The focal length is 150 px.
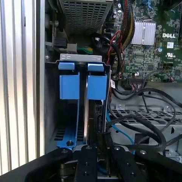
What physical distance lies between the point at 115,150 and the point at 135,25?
0.829 ft

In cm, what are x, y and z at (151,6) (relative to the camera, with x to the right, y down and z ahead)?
(11.5, -16.1, 28.8)

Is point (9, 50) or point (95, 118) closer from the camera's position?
point (95, 118)

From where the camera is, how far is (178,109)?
0.322 m

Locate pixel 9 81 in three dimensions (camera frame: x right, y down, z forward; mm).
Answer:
(-170, -19, 306)

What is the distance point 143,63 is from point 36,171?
276 mm

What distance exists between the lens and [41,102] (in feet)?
0.488

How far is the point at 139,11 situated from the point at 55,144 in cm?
27.8

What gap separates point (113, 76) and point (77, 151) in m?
0.208

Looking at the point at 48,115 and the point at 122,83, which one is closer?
the point at 48,115

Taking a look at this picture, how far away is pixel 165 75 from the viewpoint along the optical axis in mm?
310

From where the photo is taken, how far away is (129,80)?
0.991 ft

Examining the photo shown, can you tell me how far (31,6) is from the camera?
11.62 inches

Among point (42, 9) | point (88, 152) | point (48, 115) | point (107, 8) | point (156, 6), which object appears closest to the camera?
point (88, 152)

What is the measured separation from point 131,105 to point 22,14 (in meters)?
0.291

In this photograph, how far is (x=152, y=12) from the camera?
289mm

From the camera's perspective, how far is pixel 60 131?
9.60 inches

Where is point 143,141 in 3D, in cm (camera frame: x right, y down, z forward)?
(8.1, 7.8, 23.2)

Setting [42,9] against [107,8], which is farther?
[107,8]

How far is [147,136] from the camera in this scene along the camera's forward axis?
230 millimetres

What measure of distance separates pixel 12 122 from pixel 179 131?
1.048 feet

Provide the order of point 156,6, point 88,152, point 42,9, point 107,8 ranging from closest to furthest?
point 88,152
point 42,9
point 107,8
point 156,6

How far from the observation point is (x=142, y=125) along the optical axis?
0.756ft
